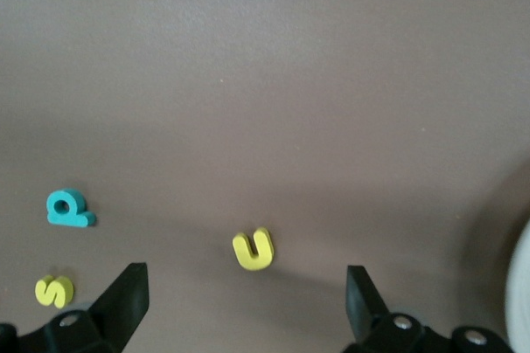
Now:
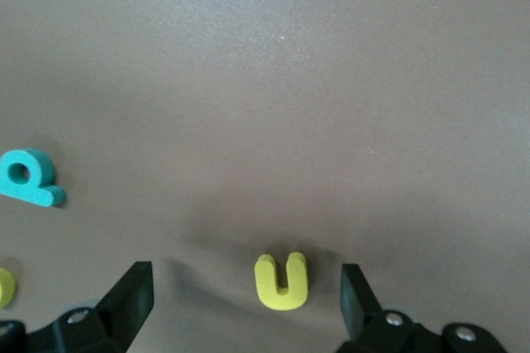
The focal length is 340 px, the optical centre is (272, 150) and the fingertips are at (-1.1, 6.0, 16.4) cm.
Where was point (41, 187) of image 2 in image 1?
[78, 214]
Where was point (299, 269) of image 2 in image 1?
[263, 238]
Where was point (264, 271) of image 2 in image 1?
[239, 244]
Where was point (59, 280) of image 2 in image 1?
[102, 278]
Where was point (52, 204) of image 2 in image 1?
[87, 224]
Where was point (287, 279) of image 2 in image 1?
[256, 247]
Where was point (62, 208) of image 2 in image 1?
[95, 226]
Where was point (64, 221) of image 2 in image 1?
[98, 235]
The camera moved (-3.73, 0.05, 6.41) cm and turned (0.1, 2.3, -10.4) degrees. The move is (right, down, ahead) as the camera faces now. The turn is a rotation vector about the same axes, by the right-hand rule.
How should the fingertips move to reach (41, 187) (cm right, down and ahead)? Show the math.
In image 1: (78, 214)
Lens distortion: small, but the point shifts too little to triangulate reliably
Depth by eye ≈ 16.5 cm
Right of the camera ≈ -11.4 cm
Down from the camera ≈ 1.8 cm
Offset = (right, down, depth) - fingertips = (-11.4, 1.8, 16.5) - (-1.1, 6.0, 16.4) = (-10.3, -4.2, 0.1) cm
Between the fingers? no
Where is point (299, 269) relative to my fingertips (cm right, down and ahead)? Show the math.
In image 1: (263, 238)
Lens distortion: small
Corrected for the turn = (263, 238) rotated by (-0.1, -2.3, 10.4) degrees = (234, 235)
Parallax in x = 234 - 299 = -65 px
Pixels from centre = 234 - 272 = -38 px
Depth = (focal length * move right - pixels from centre * move ahead) / parallax = (340 * (-3.73) - (-38) * 6.41) / (-65) = (-1268.2 - (-243.58)) / (-65) = -1024.62 / (-65) = 15.8 cm
Right of the camera = (x - centre x) * depth / focal length = (299 - 272) * 15.8 / 340 = 1.3 cm
Down from the camera = (y - centre y) * depth / focal length = (269 - 150) * 15.8 / 340 = 5.5 cm
Offset = (right, down, depth) - fingertips = (1.3, 5.5, 15.8) - (-1.1, 6.0, 16.4) = (2.4, -0.5, -0.6) cm
Between the fingers? maybe
